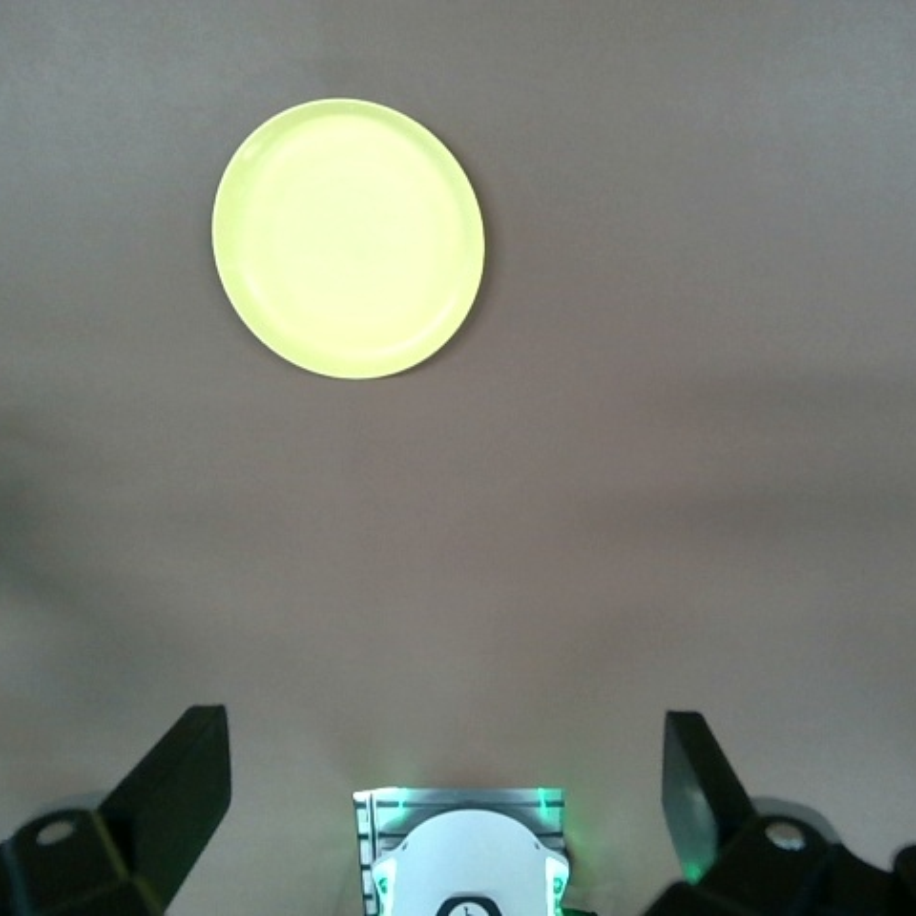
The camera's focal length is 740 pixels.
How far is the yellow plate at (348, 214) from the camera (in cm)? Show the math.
Real size ~ 18.4 cm
Opposite edges: (348, 100), (348, 376)
Apparent size = 376 - 100 = 276 px
Depth = focal length * real size / apparent size = 740 * 18.4 / 276 = 49.3 cm
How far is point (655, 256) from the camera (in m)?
0.521
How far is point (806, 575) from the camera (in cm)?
60.2
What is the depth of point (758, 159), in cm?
50.2
